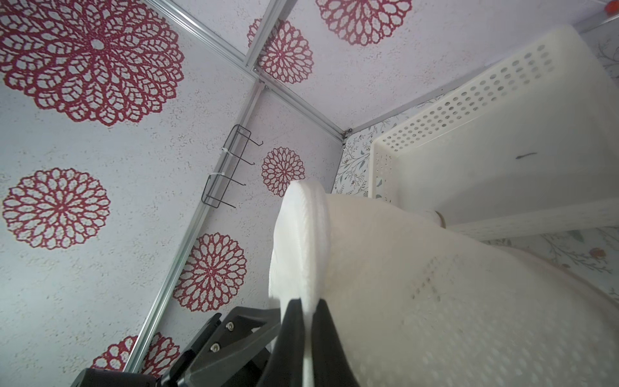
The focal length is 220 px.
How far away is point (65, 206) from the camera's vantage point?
490 mm

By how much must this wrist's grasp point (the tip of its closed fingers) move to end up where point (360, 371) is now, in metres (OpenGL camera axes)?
(0.026, -0.036, -0.015)

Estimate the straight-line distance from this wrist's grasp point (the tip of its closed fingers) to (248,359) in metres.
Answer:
0.09

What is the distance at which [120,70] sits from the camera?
55.8 centimetres

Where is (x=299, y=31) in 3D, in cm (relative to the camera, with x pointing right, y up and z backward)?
(-2.1, 39.2, -57.6)

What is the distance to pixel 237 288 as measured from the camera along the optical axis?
673mm

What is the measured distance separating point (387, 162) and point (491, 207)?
0.772 ft

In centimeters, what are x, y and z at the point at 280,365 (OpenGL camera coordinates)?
(-0.8, -4.8, -6.2)

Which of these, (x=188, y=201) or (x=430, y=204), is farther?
(x=188, y=201)

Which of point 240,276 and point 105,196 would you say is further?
point 240,276

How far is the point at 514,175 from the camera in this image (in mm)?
346

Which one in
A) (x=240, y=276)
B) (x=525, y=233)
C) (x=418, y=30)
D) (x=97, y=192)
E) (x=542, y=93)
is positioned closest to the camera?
(x=525, y=233)

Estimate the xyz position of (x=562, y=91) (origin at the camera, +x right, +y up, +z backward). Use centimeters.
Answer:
(39.8, 14.3, -33.6)

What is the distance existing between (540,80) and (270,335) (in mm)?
530

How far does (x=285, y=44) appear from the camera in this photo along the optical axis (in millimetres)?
623

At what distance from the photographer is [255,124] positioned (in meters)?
0.73

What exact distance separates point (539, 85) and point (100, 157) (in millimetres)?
915

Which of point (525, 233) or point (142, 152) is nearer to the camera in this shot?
point (525, 233)

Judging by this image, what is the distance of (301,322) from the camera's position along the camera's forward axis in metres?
0.08

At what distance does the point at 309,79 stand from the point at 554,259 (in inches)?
26.69

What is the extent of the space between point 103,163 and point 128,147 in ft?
0.21

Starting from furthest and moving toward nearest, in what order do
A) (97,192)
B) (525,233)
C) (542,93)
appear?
(97,192) → (542,93) → (525,233)

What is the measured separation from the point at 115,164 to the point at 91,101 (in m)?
0.15

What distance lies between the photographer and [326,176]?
0.87 meters

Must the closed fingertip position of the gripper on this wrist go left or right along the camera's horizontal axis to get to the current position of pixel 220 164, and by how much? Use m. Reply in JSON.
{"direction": "left", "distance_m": 0.259}

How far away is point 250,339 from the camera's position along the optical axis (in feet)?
0.50

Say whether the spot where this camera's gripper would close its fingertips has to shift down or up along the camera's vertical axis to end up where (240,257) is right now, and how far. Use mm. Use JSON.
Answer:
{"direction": "down", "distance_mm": 151}
